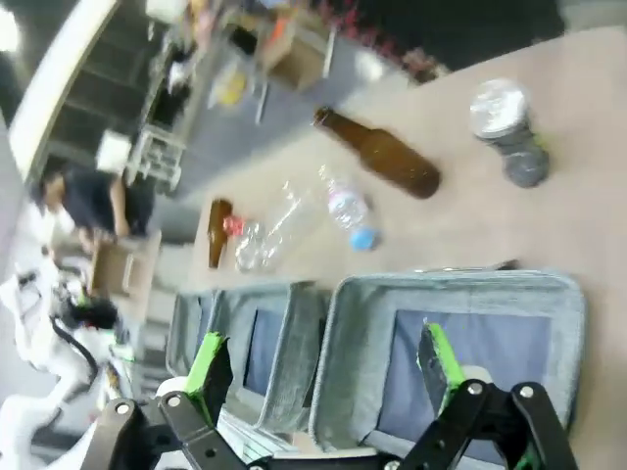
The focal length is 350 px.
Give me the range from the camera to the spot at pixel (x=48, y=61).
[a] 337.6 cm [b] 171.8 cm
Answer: [a] 337.6 cm
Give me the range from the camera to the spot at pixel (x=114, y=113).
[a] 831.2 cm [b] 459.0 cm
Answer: [b] 459.0 cm
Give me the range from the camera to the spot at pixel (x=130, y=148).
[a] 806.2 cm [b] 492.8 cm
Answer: [b] 492.8 cm
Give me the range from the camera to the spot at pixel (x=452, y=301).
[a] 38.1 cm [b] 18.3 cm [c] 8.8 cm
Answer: [a] 38.1 cm
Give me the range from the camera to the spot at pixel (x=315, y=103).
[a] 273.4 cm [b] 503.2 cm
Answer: [a] 273.4 cm
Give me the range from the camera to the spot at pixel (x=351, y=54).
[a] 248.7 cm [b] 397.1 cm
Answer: [a] 248.7 cm
